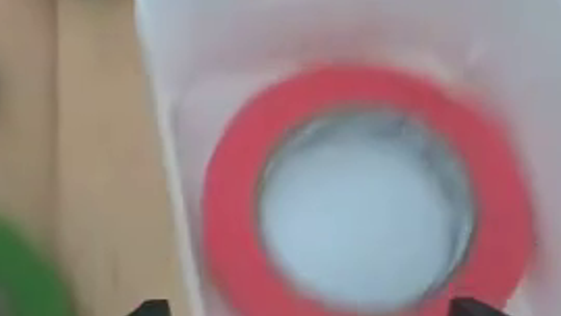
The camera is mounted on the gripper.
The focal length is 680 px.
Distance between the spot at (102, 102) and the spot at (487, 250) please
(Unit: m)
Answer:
0.164m
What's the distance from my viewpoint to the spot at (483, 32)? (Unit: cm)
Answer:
26.3cm
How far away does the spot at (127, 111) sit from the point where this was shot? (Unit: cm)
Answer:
28.3cm
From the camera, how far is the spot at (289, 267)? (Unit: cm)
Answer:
25.8cm
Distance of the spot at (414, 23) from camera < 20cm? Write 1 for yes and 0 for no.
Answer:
0
